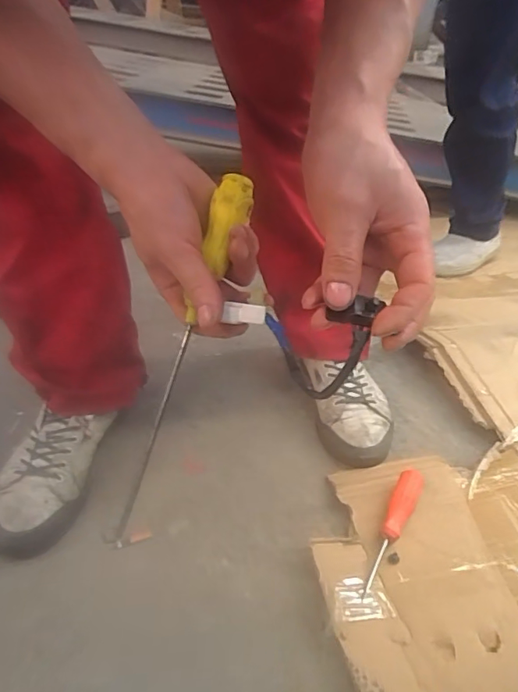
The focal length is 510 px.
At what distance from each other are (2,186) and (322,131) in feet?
1.052

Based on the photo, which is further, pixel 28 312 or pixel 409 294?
pixel 28 312

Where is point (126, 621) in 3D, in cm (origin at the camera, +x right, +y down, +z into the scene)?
(-13.0, 27.0, 49.6)

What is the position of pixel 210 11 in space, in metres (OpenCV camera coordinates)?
(-0.053, -0.364, 0.550)

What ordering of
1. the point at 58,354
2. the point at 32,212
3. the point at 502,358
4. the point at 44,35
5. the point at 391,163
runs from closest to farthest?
the point at 391,163 → the point at 44,35 → the point at 32,212 → the point at 58,354 → the point at 502,358

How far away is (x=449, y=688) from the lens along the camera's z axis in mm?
448

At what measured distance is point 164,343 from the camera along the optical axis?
0.935m

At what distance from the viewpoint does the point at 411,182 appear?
0.318m

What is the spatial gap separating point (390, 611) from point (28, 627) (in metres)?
0.352

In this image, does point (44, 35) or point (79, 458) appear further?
point (79, 458)

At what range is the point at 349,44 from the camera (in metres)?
0.333

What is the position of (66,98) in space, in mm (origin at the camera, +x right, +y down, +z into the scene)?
(-137, -176, 360)

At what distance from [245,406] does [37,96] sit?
49.2 cm

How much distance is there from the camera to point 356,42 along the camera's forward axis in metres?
0.331

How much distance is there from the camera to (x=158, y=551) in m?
0.553

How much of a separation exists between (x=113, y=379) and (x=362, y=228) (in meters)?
0.387

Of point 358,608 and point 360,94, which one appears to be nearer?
point 360,94

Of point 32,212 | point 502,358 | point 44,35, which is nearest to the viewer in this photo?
point 44,35

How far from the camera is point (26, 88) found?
0.359 meters

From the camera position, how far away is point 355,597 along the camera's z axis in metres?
0.506

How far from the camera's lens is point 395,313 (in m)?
0.315

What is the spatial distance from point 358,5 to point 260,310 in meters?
0.213

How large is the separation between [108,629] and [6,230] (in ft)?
1.319
